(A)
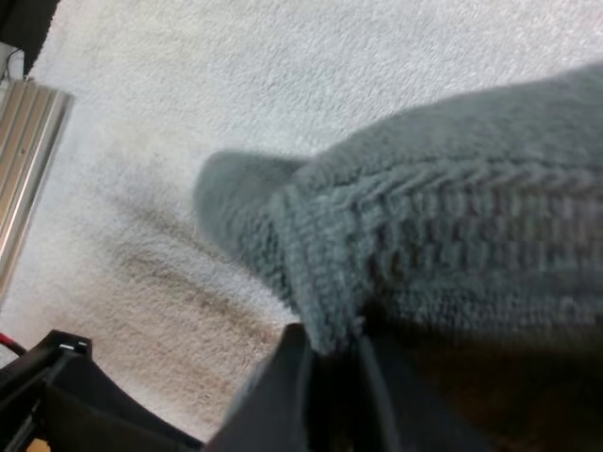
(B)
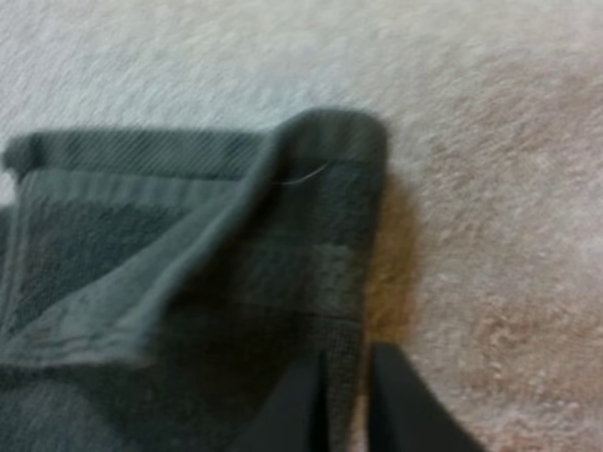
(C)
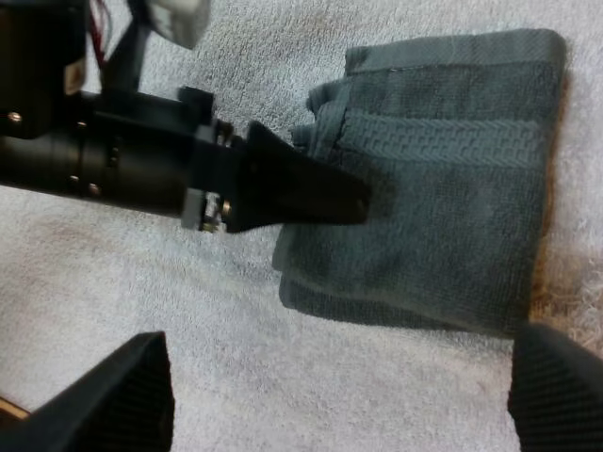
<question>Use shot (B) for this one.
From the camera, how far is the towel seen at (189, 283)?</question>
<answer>15.6 centimeters</answer>
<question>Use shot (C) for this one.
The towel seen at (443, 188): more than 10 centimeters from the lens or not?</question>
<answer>yes</answer>
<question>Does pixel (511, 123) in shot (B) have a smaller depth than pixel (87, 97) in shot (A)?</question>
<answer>yes</answer>
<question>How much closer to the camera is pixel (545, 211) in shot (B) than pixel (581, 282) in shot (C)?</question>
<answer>7.7 centimeters</answer>
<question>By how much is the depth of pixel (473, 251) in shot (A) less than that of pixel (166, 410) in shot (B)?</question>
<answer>3.8 centimeters</answer>
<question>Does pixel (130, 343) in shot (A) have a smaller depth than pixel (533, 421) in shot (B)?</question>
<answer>no</answer>
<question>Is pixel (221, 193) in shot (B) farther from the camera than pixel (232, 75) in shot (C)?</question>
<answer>no</answer>
